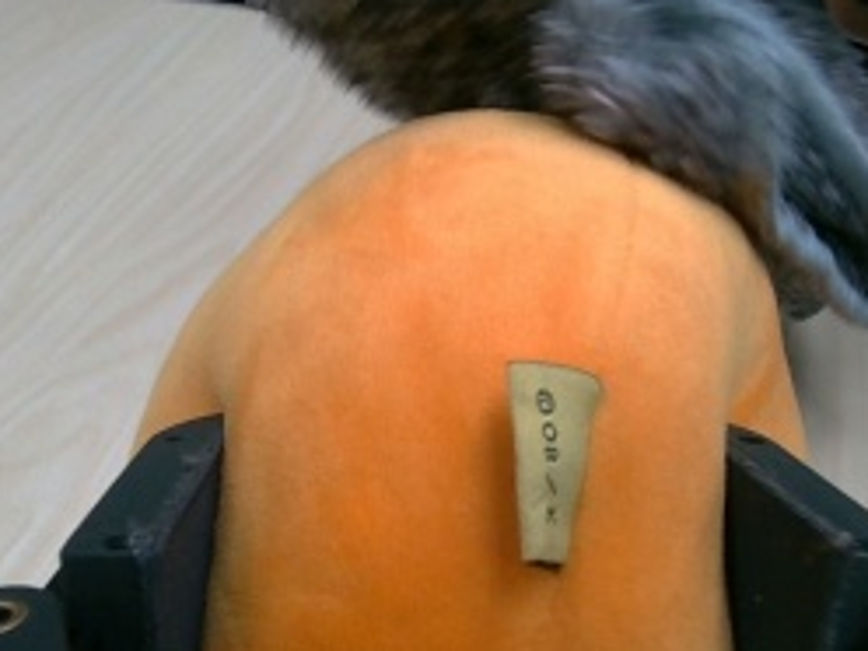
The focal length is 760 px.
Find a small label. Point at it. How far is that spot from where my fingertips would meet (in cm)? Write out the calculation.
Where the fingertips would meet: at (449, 467), depth ≈ 11.4 cm
Small label: at (551, 390), depth ≈ 7.6 cm
Forward = object depth - fingertip depth = 7.6 - 11.4 = -3.8 cm
Right of the fingertips ≈ 0.7 cm
Down from the fingertips ≈ -1.0 cm
Total distance = √(forward² + right² + down²) = √((-3.8)² + 0.7² + (-1.0)²) = 4.0 cm
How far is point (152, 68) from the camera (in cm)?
38.5
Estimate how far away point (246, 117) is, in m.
0.35
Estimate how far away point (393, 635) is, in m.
0.07
